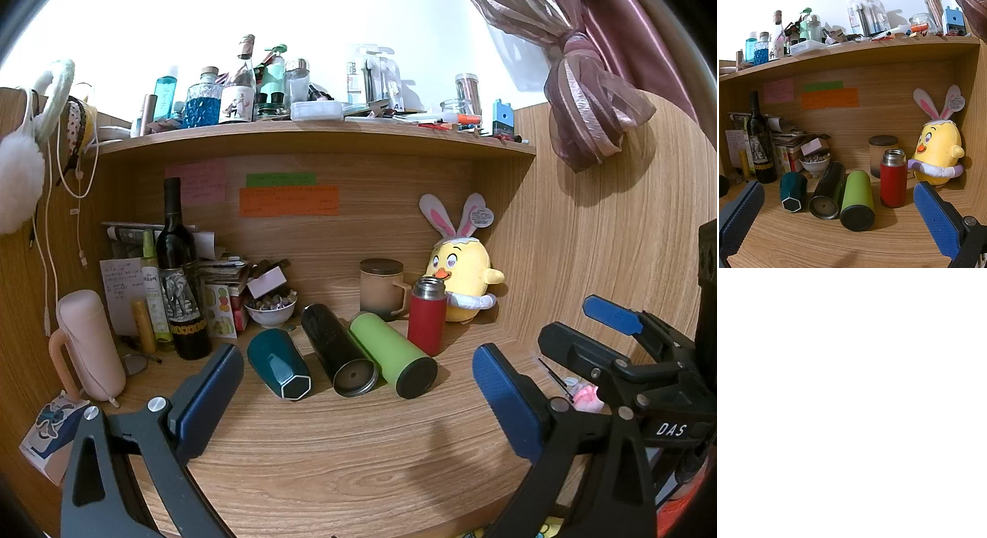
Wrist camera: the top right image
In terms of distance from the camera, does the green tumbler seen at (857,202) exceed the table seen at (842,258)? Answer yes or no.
Yes.
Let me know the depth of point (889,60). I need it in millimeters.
461 mm or so.
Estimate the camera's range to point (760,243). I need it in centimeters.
Estimated at 26 cm.
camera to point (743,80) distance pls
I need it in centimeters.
That's 51 cm.
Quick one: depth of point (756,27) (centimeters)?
Looks like 61 cm.
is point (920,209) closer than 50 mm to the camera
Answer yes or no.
No.
